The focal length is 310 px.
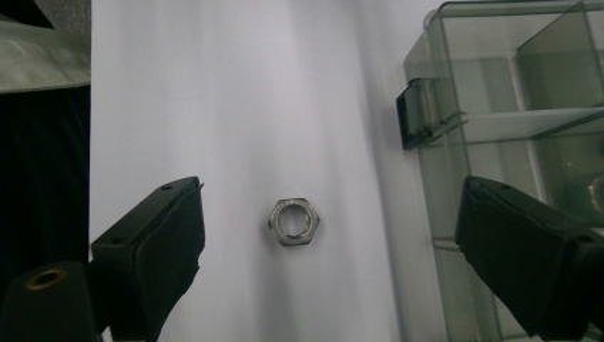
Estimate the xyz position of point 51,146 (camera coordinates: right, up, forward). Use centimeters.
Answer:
(-16.3, 1.6, 20.1)

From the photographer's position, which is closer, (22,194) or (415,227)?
(415,227)

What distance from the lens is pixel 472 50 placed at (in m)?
0.164

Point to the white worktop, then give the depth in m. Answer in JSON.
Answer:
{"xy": [235, 86], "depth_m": 0.159}

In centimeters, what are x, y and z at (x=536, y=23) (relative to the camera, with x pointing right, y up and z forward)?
(10.9, 6.8, 14.2)

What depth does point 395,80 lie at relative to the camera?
0.165 m

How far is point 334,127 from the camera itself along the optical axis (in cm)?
15.9

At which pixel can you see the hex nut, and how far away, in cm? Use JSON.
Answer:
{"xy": [295, 221], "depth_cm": 15.0}

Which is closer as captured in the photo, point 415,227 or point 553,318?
point 553,318

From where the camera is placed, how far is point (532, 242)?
6.8 centimetres

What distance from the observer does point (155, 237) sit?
6.6 centimetres

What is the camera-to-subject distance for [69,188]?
0.628 feet

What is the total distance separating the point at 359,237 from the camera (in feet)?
0.496

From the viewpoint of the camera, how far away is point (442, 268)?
147 millimetres

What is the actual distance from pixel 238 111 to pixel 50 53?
185 mm

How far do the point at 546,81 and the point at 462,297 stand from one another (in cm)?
11.3

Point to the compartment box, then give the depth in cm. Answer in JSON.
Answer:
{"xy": [513, 121], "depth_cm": 12.7}

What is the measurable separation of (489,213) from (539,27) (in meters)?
0.122

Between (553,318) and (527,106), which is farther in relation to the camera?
(527,106)

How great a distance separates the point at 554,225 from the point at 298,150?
0.109m
